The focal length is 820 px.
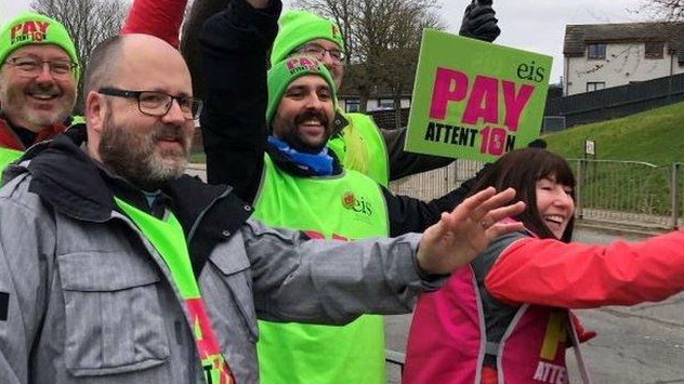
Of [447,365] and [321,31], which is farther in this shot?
[321,31]

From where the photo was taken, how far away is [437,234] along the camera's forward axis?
1851 mm

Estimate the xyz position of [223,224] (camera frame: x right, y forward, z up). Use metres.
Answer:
(-0.28, 1.91, -0.08)

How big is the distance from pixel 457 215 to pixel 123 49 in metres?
0.82

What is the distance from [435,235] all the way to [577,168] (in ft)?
55.2

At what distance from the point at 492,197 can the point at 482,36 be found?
185 centimetres

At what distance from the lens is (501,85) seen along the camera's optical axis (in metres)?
3.42

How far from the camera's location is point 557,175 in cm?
245

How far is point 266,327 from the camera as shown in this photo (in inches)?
95.9

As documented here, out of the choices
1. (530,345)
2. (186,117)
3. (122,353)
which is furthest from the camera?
(530,345)

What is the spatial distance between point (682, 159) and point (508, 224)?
2153 cm

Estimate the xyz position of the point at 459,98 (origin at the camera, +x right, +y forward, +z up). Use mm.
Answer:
(472, 3320, 375)

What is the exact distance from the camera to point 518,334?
2.23 metres

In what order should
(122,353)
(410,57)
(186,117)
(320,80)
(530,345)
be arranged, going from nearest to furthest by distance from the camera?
(122,353) < (186,117) < (530,345) < (320,80) < (410,57)

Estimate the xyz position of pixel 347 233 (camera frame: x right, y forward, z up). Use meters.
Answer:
(0.02, 2.53, -0.13)

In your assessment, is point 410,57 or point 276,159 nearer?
point 276,159

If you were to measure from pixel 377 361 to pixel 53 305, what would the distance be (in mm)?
1195

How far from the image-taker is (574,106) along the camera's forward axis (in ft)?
150

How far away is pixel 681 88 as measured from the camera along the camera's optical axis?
43.9m

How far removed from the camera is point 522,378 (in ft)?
7.29

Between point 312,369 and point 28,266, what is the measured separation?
1.04m

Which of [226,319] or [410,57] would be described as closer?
[226,319]

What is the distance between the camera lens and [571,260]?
201 cm
